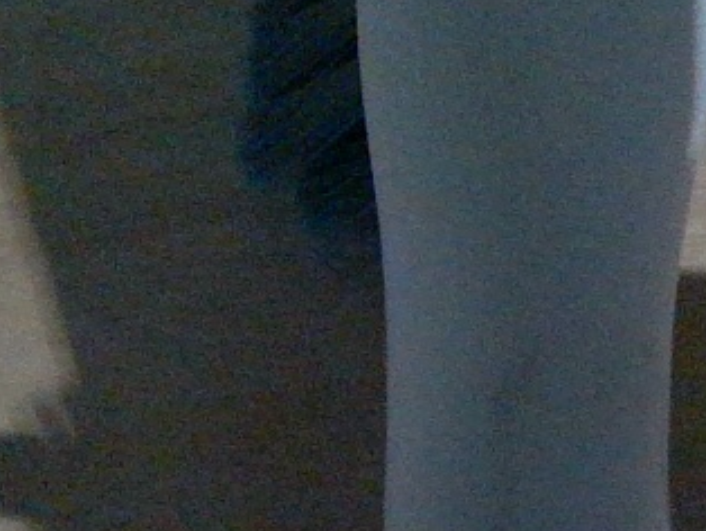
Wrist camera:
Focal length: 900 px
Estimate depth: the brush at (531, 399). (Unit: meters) 0.066 meters
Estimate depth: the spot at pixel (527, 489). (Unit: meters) 0.064 meters
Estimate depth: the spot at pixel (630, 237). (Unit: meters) 0.069 meters
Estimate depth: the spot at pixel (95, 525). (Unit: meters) 0.120 meters
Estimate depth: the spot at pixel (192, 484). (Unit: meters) 0.118 meters
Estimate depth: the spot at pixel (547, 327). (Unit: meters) 0.067 meters
